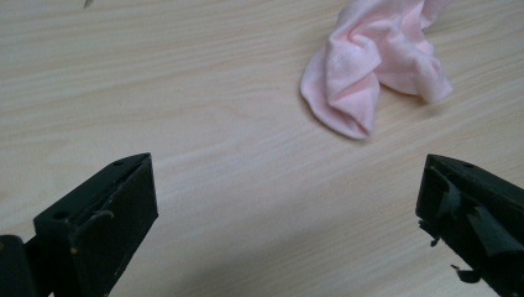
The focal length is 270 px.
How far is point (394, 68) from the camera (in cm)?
17.0
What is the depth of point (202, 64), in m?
0.18
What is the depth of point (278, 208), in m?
0.14
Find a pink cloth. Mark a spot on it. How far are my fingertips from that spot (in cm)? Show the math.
Where the fingertips would meet: at (284, 166), depth: about 11.4 cm
Pink cloth: at (377, 51), depth: about 15.6 cm
Ahead = object depth - fingertip depth = 15.6 - 11.4 = 4.2 cm
Right of the fingertips: about 5.8 cm
Down from the fingertips: about -6.4 cm
Total distance = sqrt(ahead^2 + right^2 + down^2) = sqrt(4.2^2 + 5.8^2 + (-6.4)^2) = 9.6 cm
